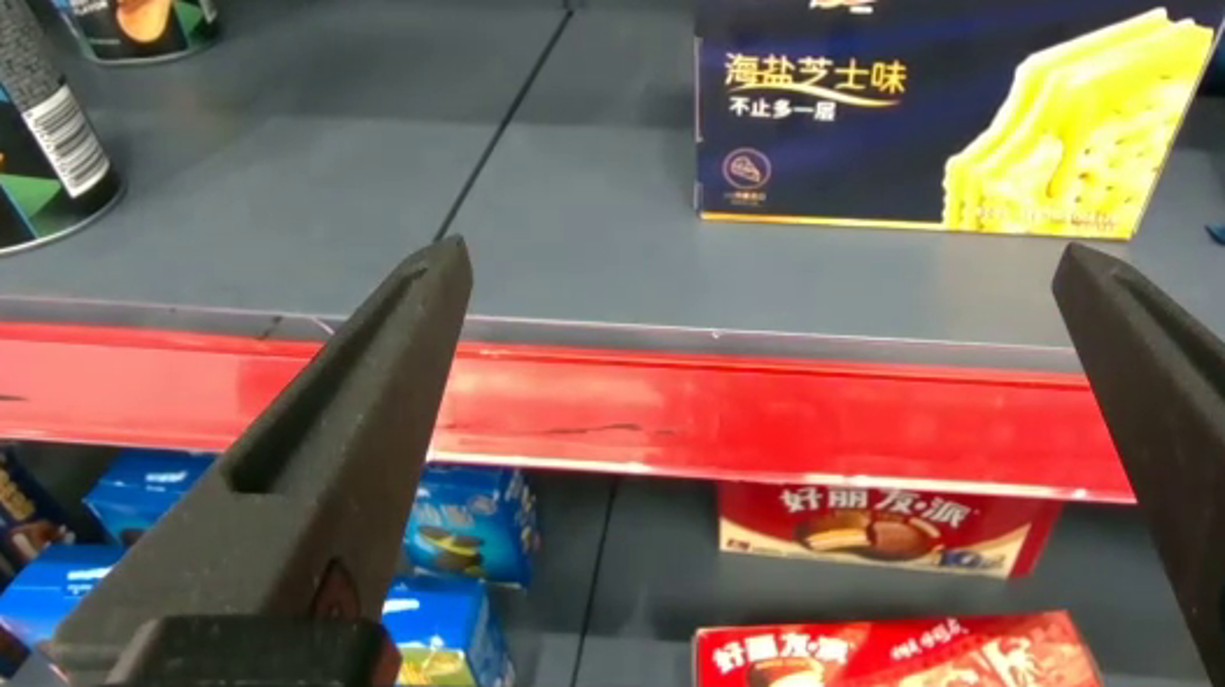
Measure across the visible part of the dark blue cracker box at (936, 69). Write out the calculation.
Real span: about 15.8 cm
Endpoints: (697, 61), (1198, 78)
Span in pixels = sqrt((1198 - 697)^2 + (78 - 61)^2) = 501 px
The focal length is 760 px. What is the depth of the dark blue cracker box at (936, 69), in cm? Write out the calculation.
Distance = focal length * real span / span in pixels = 760 * 15.8 / 501 = 24.0 cm
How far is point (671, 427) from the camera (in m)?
0.24
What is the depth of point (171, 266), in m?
0.28
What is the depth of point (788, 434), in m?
0.24
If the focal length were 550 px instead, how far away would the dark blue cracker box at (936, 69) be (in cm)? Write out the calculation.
Distance = focal length * real span / span in pixels = 550 * 15.8 / 501 = 17.3 cm
